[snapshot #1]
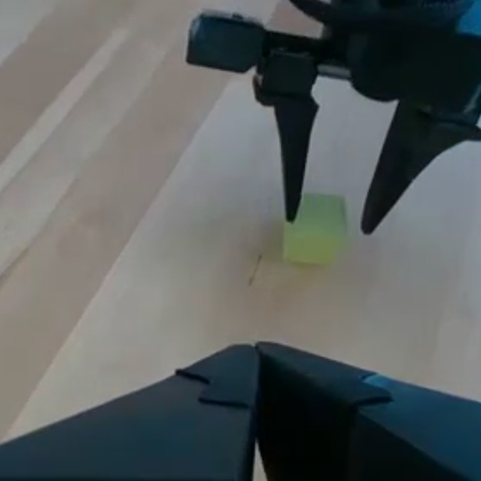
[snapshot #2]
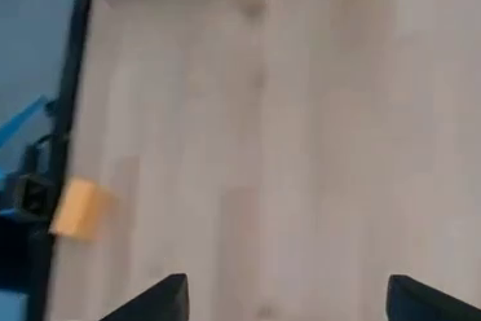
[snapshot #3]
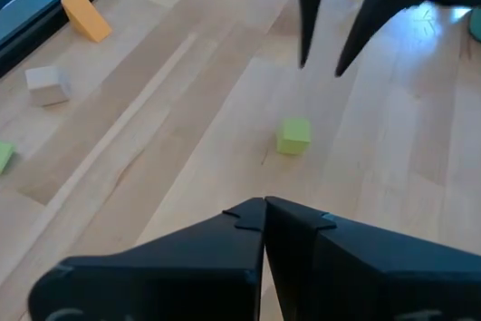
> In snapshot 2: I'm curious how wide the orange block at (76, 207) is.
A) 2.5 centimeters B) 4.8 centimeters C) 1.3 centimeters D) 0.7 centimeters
B
